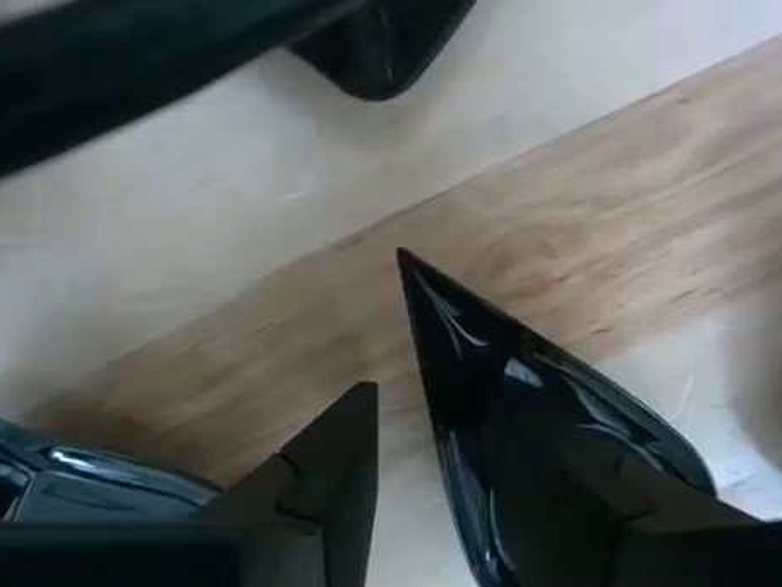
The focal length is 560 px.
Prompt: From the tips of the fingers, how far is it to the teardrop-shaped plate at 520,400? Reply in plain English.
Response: The Euclidean distance from the gripper fingertips to the teardrop-shaped plate at 520,400 is 20 mm.

